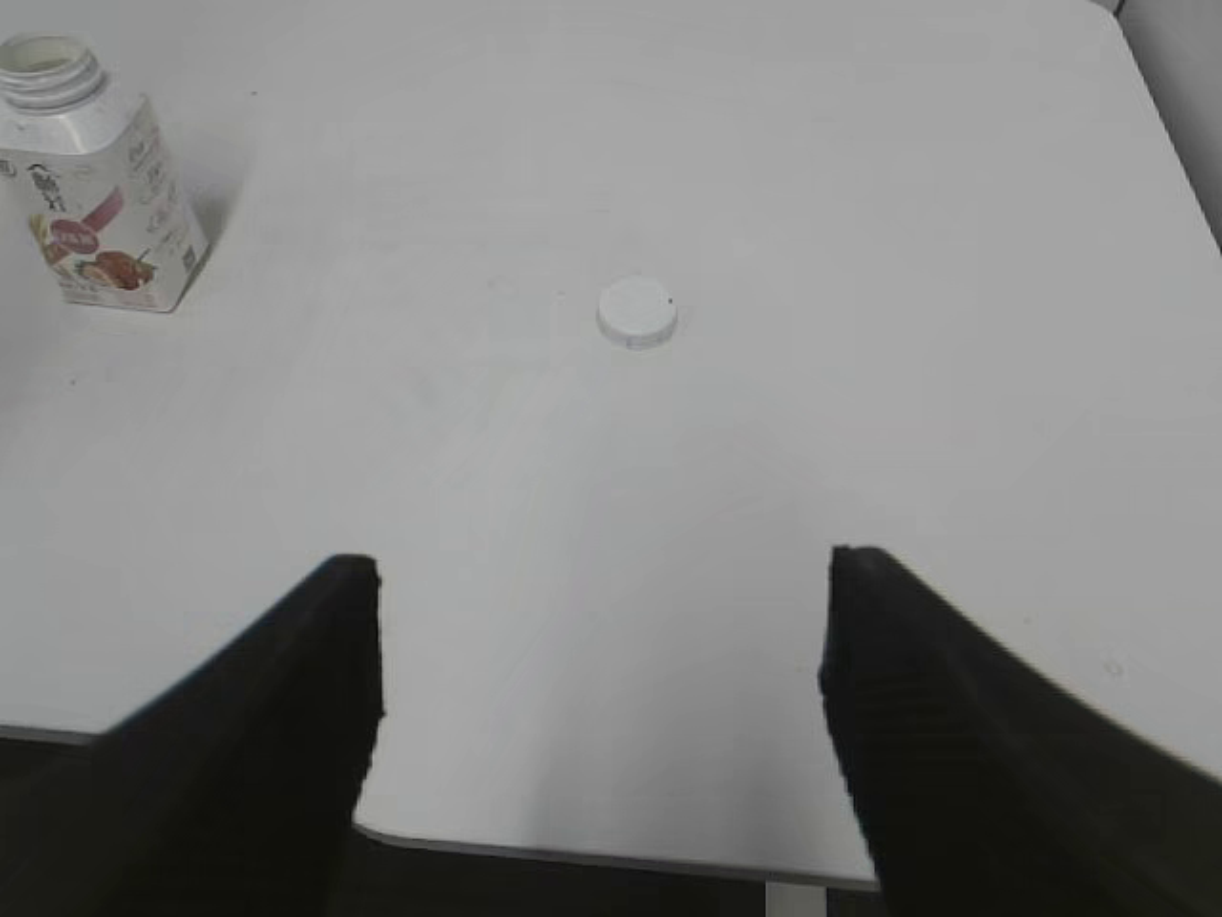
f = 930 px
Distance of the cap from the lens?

Around 46.3 cm

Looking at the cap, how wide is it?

Around 4.0 cm

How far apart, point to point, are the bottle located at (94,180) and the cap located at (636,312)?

Around 24.5 cm

